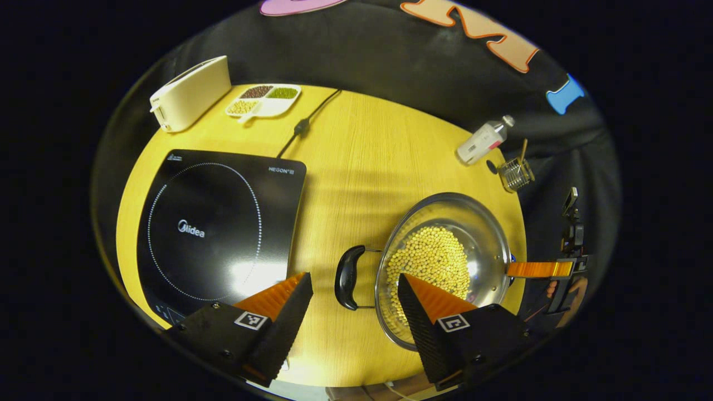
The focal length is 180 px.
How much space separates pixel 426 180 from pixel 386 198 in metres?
0.101

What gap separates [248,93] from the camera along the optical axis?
0.874 ft

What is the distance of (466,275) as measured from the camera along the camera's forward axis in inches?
9.75

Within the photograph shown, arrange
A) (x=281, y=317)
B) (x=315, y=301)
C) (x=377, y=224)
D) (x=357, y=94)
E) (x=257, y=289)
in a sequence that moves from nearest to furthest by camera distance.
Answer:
(x=281, y=317) → (x=257, y=289) → (x=315, y=301) → (x=377, y=224) → (x=357, y=94)

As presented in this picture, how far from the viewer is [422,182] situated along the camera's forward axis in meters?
0.311

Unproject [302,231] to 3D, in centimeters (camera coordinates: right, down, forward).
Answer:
(-7.2, 4.0, 22.6)

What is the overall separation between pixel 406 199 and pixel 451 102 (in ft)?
1.083

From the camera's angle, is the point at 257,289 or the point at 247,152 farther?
the point at 247,152

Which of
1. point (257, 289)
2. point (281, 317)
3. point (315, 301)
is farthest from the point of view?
point (315, 301)

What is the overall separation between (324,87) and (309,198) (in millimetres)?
327

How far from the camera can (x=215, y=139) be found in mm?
226

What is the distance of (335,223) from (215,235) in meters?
0.157

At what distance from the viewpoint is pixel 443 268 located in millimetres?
245

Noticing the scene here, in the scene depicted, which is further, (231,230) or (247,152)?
(247,152)

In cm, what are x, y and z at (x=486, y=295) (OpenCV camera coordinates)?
(23.6, 18.7, 21.7)

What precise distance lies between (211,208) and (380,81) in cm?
43.2

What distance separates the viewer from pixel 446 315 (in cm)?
7.5

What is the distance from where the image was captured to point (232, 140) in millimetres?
235

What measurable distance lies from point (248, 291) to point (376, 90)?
19.64 inches

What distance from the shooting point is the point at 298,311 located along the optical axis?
10.3cm

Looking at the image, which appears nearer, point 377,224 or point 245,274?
point 245,274

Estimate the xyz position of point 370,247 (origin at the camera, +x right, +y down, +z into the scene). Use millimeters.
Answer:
(20, 68, 242)

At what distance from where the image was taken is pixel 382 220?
26.4 centimetres
